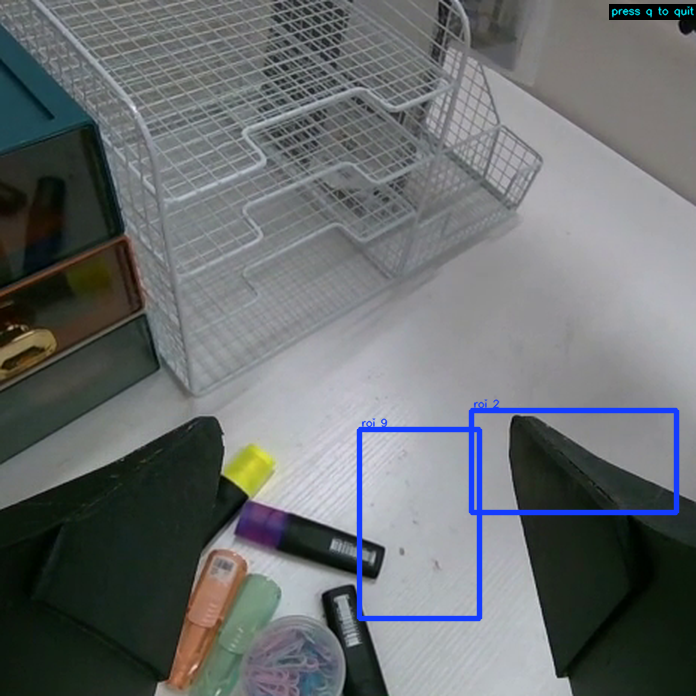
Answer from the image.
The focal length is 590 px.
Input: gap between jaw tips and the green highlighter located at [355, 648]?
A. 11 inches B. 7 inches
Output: A
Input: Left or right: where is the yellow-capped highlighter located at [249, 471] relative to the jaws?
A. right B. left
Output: B
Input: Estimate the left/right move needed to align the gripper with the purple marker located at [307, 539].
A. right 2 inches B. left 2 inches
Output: B
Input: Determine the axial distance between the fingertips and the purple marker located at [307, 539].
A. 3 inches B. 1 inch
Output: A
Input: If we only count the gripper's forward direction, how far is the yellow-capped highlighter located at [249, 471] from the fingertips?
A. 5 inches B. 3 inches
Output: A
